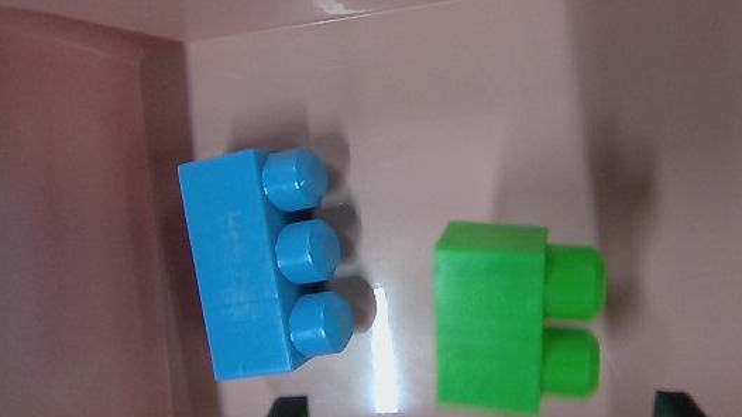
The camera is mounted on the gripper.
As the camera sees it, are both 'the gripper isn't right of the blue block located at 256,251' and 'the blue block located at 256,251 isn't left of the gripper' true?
no
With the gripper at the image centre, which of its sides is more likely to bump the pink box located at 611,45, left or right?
right
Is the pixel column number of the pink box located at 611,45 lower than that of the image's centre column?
no
